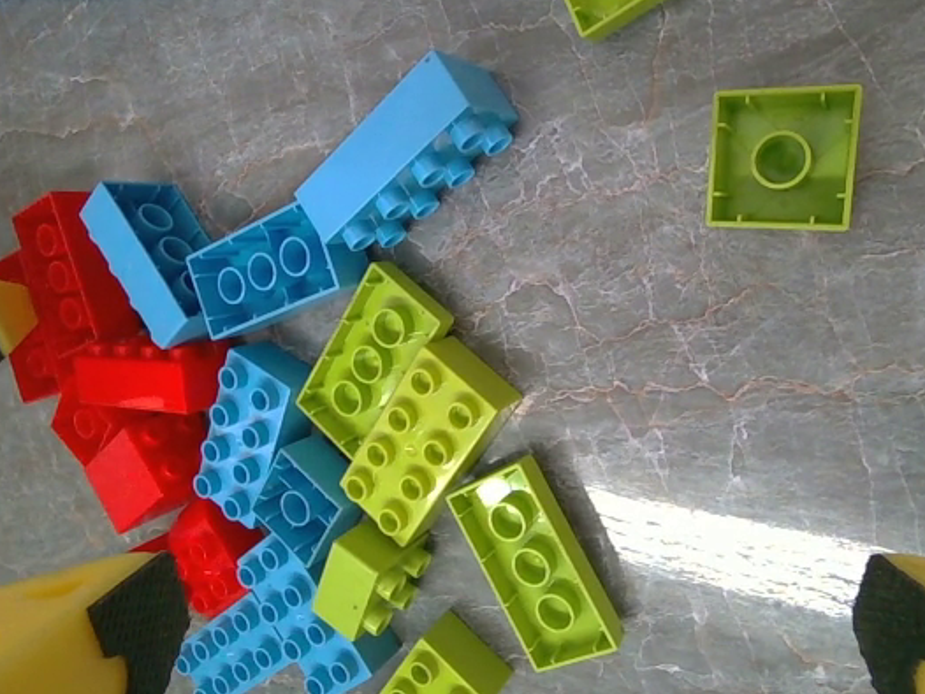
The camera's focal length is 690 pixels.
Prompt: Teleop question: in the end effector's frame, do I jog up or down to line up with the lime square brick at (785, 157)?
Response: Up.

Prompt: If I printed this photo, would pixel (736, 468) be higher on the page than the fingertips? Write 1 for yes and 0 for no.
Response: 1.

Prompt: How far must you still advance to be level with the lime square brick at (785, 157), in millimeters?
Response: 100 millimeters.

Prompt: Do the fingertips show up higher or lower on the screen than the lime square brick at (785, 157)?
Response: Lower.

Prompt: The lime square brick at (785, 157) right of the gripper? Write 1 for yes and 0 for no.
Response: 1

